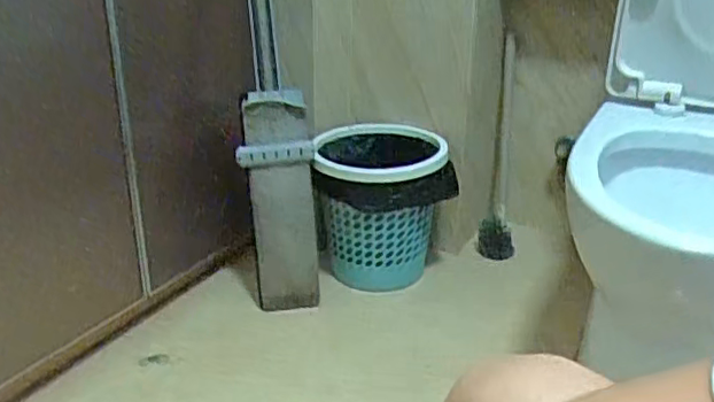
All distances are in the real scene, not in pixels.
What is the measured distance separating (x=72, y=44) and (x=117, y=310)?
47.3 centimetres

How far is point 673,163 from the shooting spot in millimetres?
1026

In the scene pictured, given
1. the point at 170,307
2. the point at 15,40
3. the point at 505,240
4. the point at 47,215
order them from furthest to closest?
the point at 505,240 > the point at 170,307 > the point at 47,215 > the point at 15,40

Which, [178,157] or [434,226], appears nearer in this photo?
[178,157]

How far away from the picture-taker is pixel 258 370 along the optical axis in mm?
1114

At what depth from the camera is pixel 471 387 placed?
390 mm

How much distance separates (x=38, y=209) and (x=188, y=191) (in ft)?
0.815

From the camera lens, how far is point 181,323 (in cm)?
120.5

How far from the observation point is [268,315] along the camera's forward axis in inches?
49.21

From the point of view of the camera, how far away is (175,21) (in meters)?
1.067

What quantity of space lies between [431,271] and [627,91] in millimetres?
508

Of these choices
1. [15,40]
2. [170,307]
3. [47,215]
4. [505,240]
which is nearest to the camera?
[15,40]

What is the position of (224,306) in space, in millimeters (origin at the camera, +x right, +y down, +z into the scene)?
(-243, 193, 1252)

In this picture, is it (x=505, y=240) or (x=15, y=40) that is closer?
(x=15, y=40)

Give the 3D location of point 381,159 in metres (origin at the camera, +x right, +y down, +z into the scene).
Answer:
(0.052, -0.089, 1.446)

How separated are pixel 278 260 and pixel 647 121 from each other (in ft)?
2.246

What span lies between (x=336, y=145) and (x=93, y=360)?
583 mm

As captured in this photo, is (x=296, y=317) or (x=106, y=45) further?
(x=296, y=317)

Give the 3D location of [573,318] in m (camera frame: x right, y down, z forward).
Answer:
(0.364, 0.198, 1.147)

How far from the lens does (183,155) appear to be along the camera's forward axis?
46.83 inches

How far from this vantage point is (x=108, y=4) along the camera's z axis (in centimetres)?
100.2

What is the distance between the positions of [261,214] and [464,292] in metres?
0.445

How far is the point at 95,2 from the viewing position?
3.254 feet
